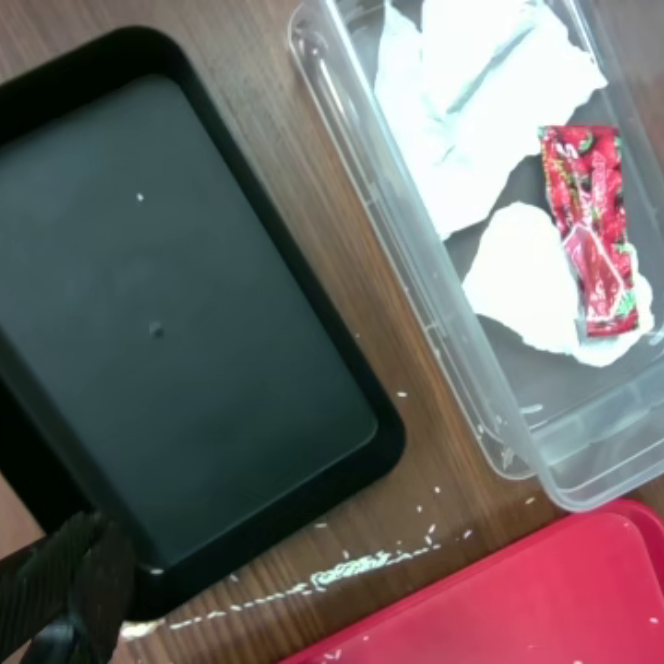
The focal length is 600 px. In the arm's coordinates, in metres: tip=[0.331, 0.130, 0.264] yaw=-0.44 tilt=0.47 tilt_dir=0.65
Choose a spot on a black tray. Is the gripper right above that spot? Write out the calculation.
Black tray: pixel (56, 231)
Going straight down, the gripper lands at: (310, 368)
Error right in the image ≈ -0.140 m
Error up in the image ≈ 0.078 m
Image right, in the arm's axes = (cos(yaw), sin(yaw)) = (cos(-0.44), sin(-0.44)) = (0.905, -0.426)
Image up, in the arm's axes = (-sin(yaw), cos(yaw)) = (0.426, 0.905)
Move = error right × image right + error up × image up = -0.140 × (0.905, -0.426) + 0.078 × (0.426, 0.905) = (-0.093, 0.130) m
Goal = tip + move = (0.331, 0.130) + (-0.093, 0.130) = (0.238, 0.260) m
Distance to move = √((-0.093)² + 0.130²) = 0.160 m
Lined up (within 0.02 m)? 0.160 ≥ 0.02, so no
